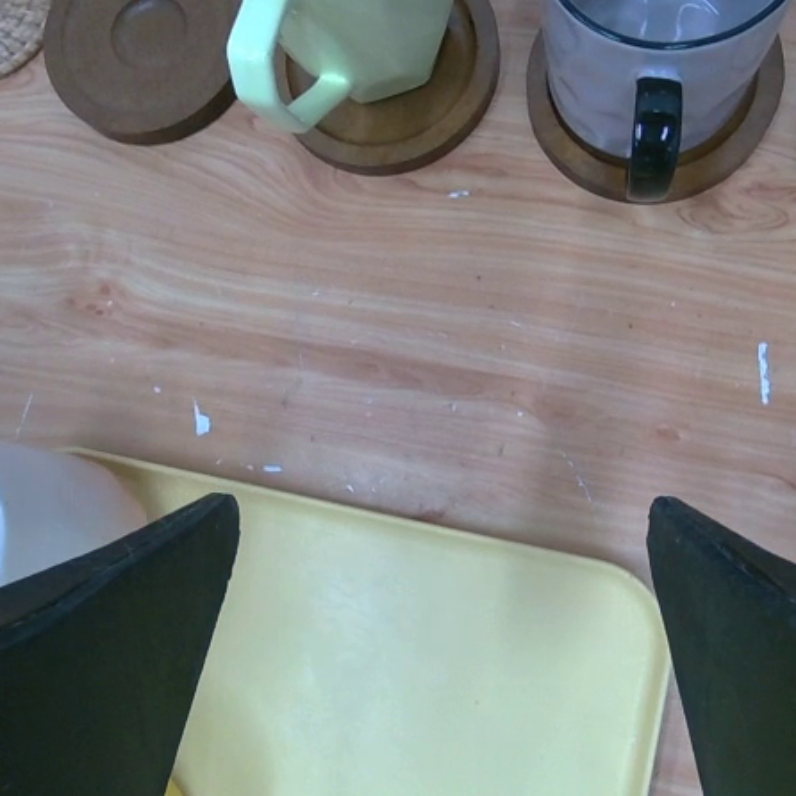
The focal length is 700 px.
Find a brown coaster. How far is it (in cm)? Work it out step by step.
Position in the image: (393, 134)
Opposite edges: (345, 170), (496, 38)
Span in pixels = sqrt((496 - 345)^2 + (170 - 38)^2) = 201 px
Real span ≈ 9.1 cm
Distance = focal length * real span / span in pixels = 700 * 9.1 / 201 = 31.7 cm
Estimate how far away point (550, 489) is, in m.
0.299
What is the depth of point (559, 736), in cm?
28.6
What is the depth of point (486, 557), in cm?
29.7
